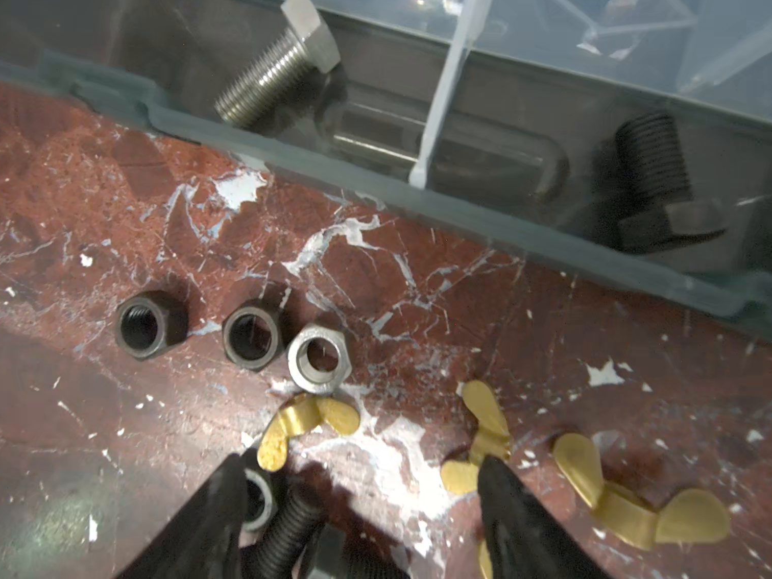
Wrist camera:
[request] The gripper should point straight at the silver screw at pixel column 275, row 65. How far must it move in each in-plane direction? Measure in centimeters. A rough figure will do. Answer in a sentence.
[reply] To center the silver screw at pixel column 275, row 65 on the tool axis, the gripper moves 3 centimetres to the left and 9 centimetres up.
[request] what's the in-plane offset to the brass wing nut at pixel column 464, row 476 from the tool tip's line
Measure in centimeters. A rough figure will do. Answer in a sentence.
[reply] Centering the claw on the brass wing nut at pixel column 464, row 476 means moving it 4 centimetres to the right and 3 centimetres down.
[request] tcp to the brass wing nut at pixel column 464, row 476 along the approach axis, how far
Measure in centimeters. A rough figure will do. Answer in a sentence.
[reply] Measured along the approach axis, the fingertips are short of the brass wing nut at pixel column 464, row 476 by 2 centimetres.
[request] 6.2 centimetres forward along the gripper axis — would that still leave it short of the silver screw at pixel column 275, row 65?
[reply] yes
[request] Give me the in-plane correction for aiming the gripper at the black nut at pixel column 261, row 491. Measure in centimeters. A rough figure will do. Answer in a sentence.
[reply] Along its own axes, the gripper should go toward the black nut at pixel column 261, row 491 by 4 centimetres to the left and 4 centimetres down.
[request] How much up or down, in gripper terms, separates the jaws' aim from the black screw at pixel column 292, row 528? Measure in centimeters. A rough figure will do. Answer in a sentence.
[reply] In tool coordinates, the vertical delta from the gripper's pointing axis to the black screw at pixel column 292, row 528 is 5 centimetres down.
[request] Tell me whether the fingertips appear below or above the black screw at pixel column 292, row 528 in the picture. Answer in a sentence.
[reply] The fingertips appear above the black screw at pixel column 292, row 528 in the picture.
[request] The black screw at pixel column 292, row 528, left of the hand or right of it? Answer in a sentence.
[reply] From the hand's current position, the black screw at pixel column 292, row 528 is to the left.
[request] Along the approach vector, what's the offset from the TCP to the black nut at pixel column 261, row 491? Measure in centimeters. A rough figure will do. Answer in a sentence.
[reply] The black nut at pixel column 261, row 491 lies ahead of the gripper tips, along the gripper axis, by 2 centimetres.
